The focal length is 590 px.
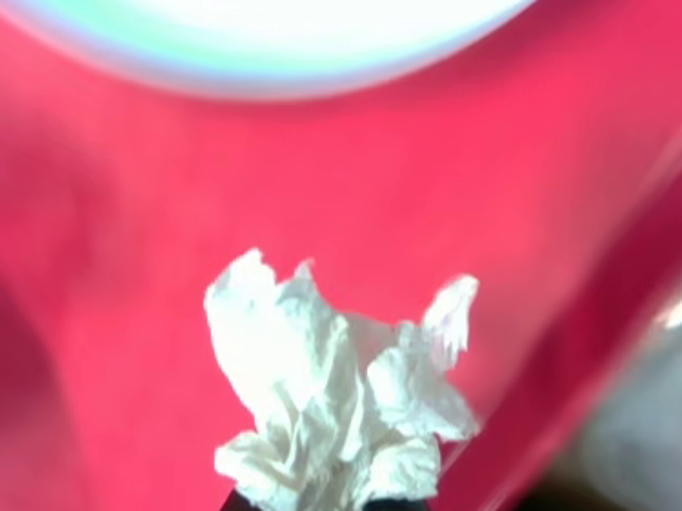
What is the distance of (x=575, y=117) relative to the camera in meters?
0.151

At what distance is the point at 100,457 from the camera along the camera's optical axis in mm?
185

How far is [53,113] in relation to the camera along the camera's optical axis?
0.488ft

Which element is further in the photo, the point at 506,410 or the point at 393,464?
the point at 506,410

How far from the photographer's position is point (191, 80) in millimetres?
147

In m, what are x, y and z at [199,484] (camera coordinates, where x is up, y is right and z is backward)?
(-0.073, -0.045, -0.189)

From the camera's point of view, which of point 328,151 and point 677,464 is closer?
point 328,151

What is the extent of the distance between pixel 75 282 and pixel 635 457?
0.576 feet

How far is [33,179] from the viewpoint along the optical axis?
15.5 centimetres

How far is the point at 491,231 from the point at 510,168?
0.059ft

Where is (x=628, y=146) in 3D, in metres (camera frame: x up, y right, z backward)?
(0.029, 0.075, -0.154)

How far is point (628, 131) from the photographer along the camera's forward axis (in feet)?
0.502

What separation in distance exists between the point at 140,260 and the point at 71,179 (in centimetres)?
2.8

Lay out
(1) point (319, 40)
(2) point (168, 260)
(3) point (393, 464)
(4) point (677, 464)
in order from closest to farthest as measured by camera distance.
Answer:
(3) point (393, 464)
(1) point (319, 40)
(2) point (168, 260)
(4) point (677, 464)

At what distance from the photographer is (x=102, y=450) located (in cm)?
18.4

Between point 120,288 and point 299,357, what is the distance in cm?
10.0

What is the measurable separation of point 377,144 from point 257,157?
0.032 m

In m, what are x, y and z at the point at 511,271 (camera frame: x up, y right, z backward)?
(-0.004, 0.047, -0.166)

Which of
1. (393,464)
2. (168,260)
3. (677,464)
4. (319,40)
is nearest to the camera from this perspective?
(393,464)

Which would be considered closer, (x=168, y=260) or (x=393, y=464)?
(x=393, y=464)

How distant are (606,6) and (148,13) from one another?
0.111m

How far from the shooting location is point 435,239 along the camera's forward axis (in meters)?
0.162

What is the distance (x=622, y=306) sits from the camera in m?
0.169
